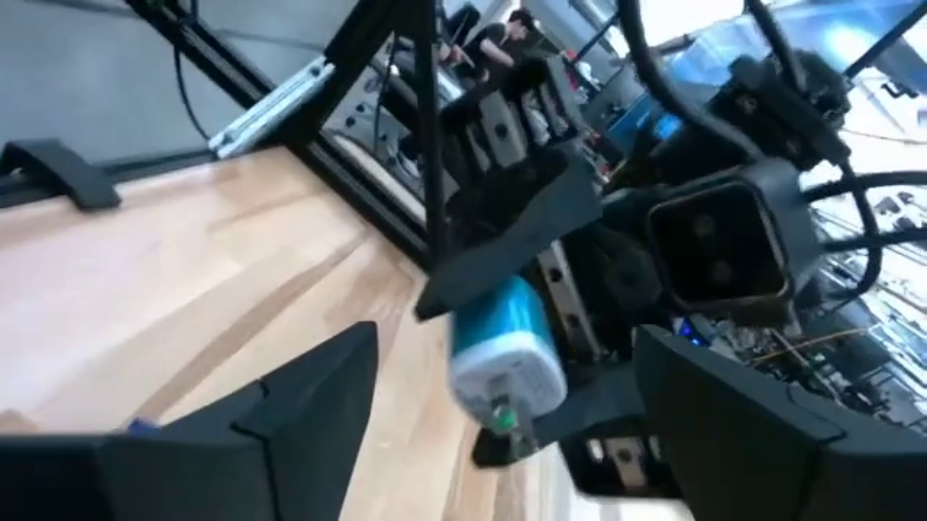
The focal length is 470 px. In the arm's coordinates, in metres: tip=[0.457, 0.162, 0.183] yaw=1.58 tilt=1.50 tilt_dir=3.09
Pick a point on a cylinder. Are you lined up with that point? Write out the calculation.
Cylinder: at (498, 355)
Spot straight below the gripper: below the image
Error right in the image ≈ 0.007 m
Error up in the image ≈ 0.012 m
Image right, in the arm's axes = (cos(yaw), sin(yaw)) = (cos(1.58), sin(1.58)) = (-0.009, 1.000)
Image up, in the arm's axes = (-sin(yaw), cos(yaw)) = (-1.000, -0.009)
Move = error right × image right + error up × image up = 0.007 × (-0.009, 1.000) + 0.012 × (-1.000, -0.009) = (-0.012, 0.007) m
Goal = tip + move = (0.457, 0.162) + (-0.012, 0.007) = (0.445, 0.169) m
Length of the move = √((-0.012)² + 0.007²) = 0.014 m
Lined up (within 0.02 m)? 0.014 < 0.02, so yes
